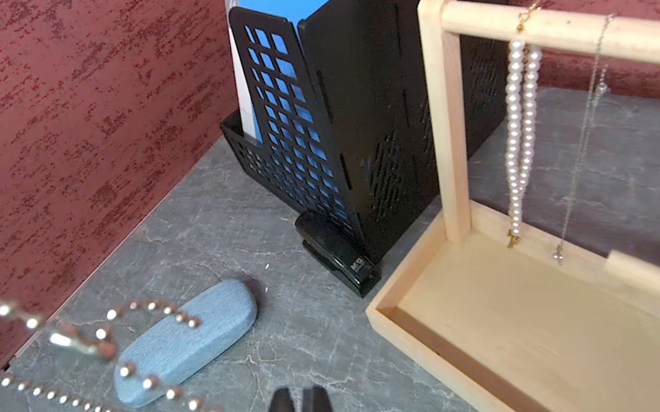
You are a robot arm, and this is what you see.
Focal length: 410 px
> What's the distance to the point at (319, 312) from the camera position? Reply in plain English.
The camera is separated from the point at (319, 312) by 442 mm.
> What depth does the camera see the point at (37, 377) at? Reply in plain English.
The camera is separated from the point at (37, 377) by 486 mm.
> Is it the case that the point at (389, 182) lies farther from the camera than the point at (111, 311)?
No
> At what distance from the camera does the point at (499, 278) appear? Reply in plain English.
The estimated depth of the point at (499, 278) from the camera is 412 mm.
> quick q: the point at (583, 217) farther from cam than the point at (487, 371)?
Yes
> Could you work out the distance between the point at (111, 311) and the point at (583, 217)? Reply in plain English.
The distance of the point at (111, 311) from the point at (583, 217) is about 544 mm.
